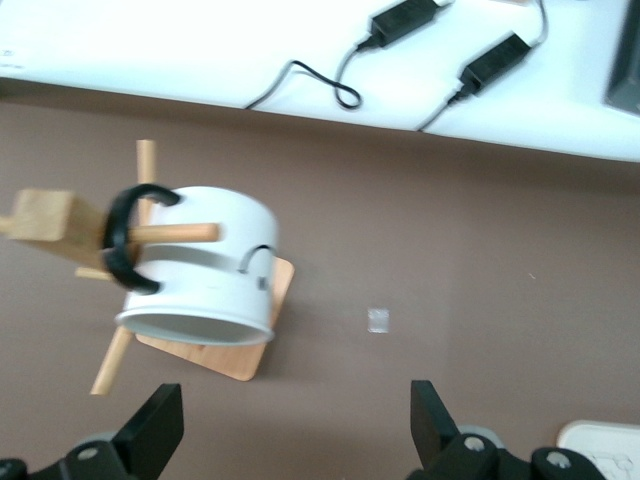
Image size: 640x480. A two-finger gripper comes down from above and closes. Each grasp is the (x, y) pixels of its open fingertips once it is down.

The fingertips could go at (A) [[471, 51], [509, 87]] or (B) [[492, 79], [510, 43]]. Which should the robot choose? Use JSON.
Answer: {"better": "A", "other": "finger_hits_object"}

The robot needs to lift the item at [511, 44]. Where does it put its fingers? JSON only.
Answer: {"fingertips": [[475, 49], [510, 85]]}

